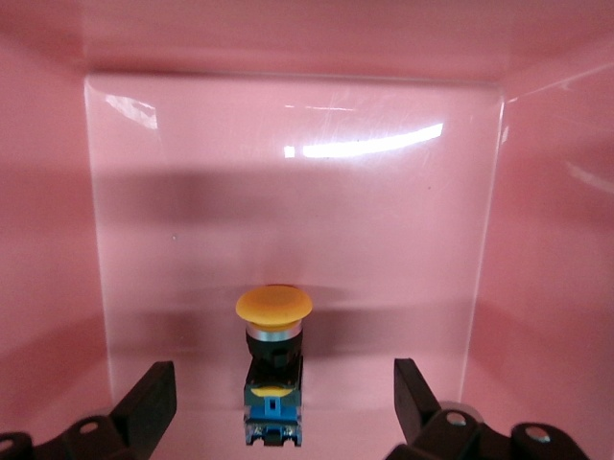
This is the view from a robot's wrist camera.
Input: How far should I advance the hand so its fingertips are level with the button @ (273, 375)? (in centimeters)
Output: 2.3 cm
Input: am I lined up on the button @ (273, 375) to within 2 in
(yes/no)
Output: yes
